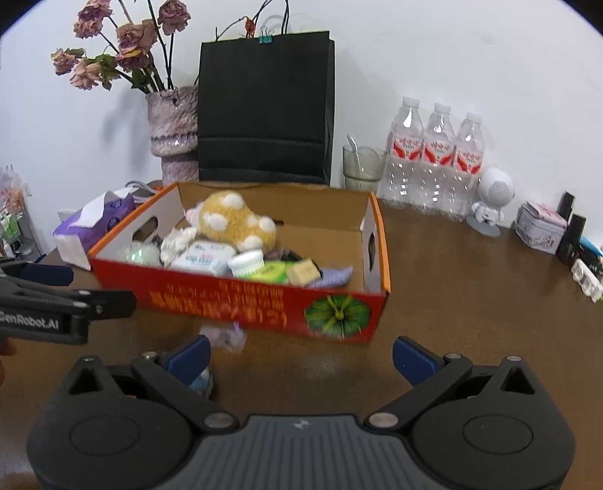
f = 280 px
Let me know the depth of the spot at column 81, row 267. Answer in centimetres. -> Approximately 35.0 cm.
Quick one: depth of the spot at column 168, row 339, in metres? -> Approximately 0.263 m.
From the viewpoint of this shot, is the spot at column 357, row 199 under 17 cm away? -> No.
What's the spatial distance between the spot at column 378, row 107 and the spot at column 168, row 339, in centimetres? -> Approximately 53.2 cm.
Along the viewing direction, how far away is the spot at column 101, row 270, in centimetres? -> Approximately 26.3 cm.
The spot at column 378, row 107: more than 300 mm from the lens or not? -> Yes.
